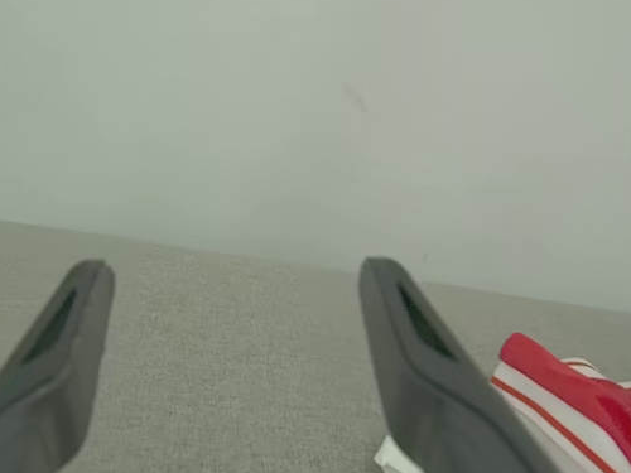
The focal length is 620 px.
In terms of distance to the camera, between point (337, 122) and point (143, 368) the larger belongs to point (337, 122).
The depth at point (447, 444) is 7.6 cm.
Depth comparison of point (176, 149) and point (173, 455): the farther is point (176, 149).
From the lens, point (567, 145) is about 71.9 cm away.
distance from point (143, 368) to point (447, 444) is roughly 25.2 cm
